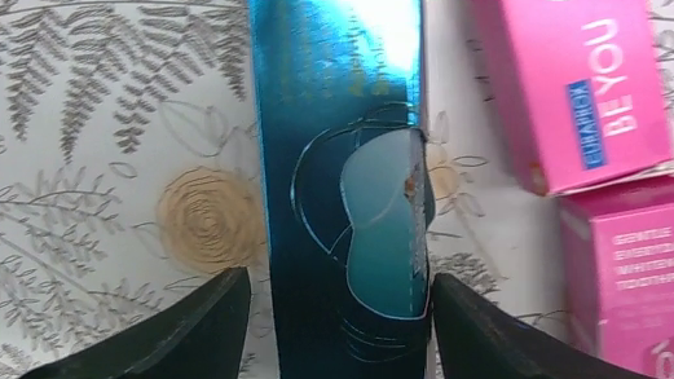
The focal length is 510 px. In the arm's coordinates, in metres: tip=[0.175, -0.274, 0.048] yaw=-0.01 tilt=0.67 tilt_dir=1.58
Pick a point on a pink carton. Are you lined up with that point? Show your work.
Pink carton: at (647, 256)
Where the gripper would land if lowered vertically: (338, 284)
Offset right in the image ≈ 0.084 m
Offset up in the image ≈ 0.012 m
Image right, in the arm's axes = (cos(yaw), sin(yaw)) = (cos(-0.01), sin(-0.01)) = (1.000, -0.010)
Image up, in the arm's axes = (-sin(yaw), cos(yaw)) = (0.010, 1.000)
Move = offset right × image right + offset up × image up = 0.084 × (1.000, -0.010) + 0.012 × (0.010, 1.000) = (0.084, 0.011) m
New position = tip + move = (0.175, -0.274) + (0.084, 0.011) = (0.259, -0.263) m
Length of the move = √(0.084² + 0.011²) = 0.085 m
Lined up (within 0.02 m)? 0.085 ≥ 0.02, so no
